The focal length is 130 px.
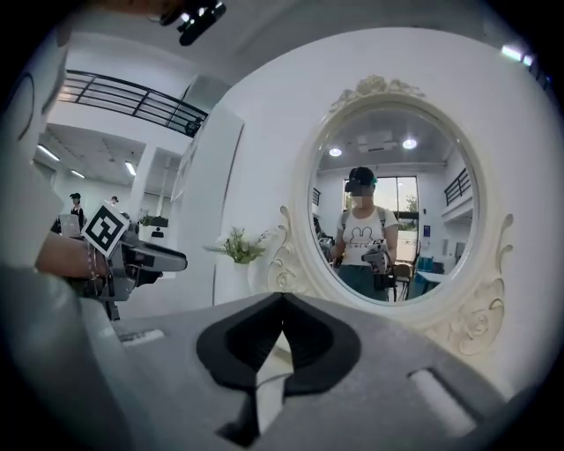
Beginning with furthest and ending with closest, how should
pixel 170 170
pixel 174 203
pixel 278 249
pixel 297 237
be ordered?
1. pixel 170 170
2. pixel 174 203
3. pixel 278 249
4. pixel 297 237

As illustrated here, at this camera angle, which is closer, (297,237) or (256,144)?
(297,237)

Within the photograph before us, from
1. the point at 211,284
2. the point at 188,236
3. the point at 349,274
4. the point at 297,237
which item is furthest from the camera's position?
the point at 211,284

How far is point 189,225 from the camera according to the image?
0.666 meters

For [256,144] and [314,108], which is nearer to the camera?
[314,108]

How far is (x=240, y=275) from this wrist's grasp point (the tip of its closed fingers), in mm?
383

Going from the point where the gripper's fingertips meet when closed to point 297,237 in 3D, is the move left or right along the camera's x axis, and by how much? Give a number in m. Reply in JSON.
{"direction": "right", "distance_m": 0.049}

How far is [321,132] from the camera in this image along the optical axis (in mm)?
370

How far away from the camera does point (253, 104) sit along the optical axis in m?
0.849

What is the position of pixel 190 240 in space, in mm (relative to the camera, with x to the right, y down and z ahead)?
(-530, 81, 675)

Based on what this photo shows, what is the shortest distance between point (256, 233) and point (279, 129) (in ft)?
1.662

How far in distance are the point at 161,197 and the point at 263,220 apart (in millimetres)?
4476

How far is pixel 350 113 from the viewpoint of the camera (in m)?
0.332

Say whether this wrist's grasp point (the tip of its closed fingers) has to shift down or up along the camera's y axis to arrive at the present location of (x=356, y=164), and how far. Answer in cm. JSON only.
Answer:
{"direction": "up", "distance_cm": 23.7}

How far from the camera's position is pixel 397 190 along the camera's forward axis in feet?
0.900

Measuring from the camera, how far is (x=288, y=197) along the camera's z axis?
44.2 cm

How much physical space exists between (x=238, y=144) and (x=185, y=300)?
43.07 inches

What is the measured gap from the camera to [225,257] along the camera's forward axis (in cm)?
71.8

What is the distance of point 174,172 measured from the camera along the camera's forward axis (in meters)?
2.968

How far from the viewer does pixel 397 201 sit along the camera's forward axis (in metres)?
0.274

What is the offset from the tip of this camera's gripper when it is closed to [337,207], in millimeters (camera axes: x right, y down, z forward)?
(165, -107, 262)

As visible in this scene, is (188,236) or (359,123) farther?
(188,236)

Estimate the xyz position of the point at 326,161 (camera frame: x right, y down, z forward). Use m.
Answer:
(0.142, -0.210, 0.397)

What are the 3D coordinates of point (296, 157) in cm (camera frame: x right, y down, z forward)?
(5.0, -25.2, 45.3)

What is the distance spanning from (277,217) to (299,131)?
1.174 ft

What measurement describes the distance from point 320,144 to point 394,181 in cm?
25.1

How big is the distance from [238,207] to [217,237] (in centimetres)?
27.5
